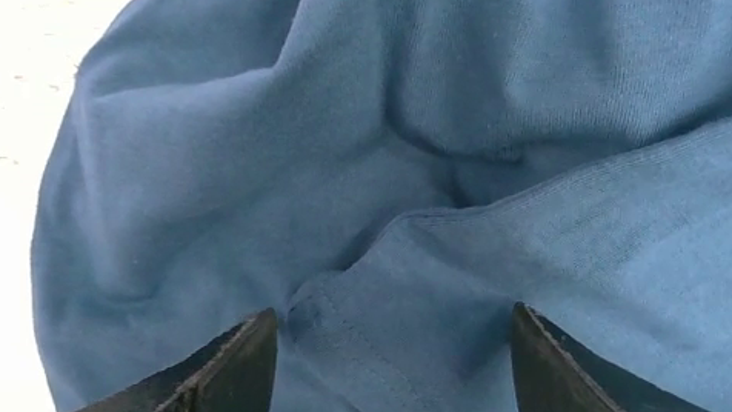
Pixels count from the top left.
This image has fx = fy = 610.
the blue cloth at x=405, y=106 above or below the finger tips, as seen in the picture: Above.
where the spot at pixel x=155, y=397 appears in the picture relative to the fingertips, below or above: Below.
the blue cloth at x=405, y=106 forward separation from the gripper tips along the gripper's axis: 3.2cm.
